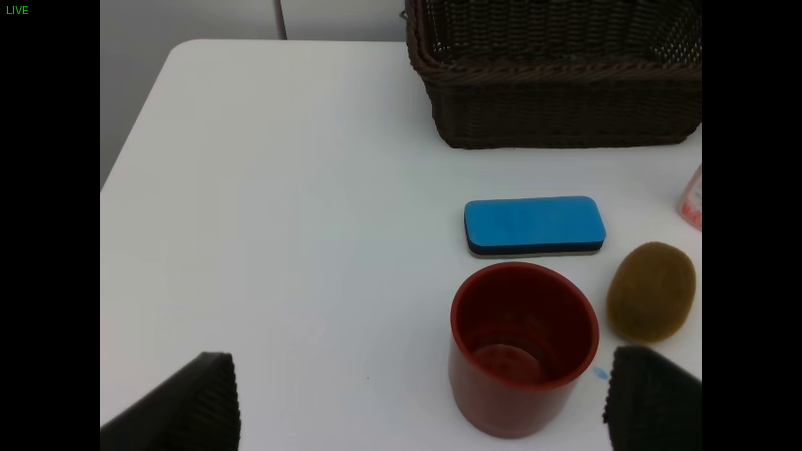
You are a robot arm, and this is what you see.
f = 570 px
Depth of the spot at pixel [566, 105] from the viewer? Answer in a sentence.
The camera is separated from the spot at pixel [566, 105] by 51.9 cm.
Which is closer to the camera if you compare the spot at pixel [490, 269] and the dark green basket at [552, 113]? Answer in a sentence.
Looking at the spot at pixel [490, 269] and the dark green basket at [552, 113], what sits nearer the lens is the spot at pixel [490, 269].
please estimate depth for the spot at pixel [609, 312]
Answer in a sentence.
The spot at pixel [609, 312] sits 42.8 cm from the camera.
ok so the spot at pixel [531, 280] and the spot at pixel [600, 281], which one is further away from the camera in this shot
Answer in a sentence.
Ranking the spot at pixel [531, 280] and the spot at pixel [600, 281] by depth, the farther comes out as the spot at pixel [600, 281].
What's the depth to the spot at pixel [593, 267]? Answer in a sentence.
The spot at pixel [593, 267] lies at roughly 47.5 cm from the camera.
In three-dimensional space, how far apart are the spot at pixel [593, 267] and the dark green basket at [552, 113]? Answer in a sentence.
The actual distance between the spot at pixel [593, 267] and the dark green basket at [552, 113] is close to 14.9 cm.
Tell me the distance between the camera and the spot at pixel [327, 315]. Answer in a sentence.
The distance from the camera to the spot at pixel [327, 315] is 44.0 cm.
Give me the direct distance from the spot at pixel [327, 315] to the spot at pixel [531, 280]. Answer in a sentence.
The spot at pixel [327, 315] and the spot at pixel [531, 280] are 16.0 cm apart.
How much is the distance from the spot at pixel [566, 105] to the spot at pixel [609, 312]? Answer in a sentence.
The actual distance between the spot at pixel [566, 105] and the spot at pixel [609, 312] is close to 19.5 cm.
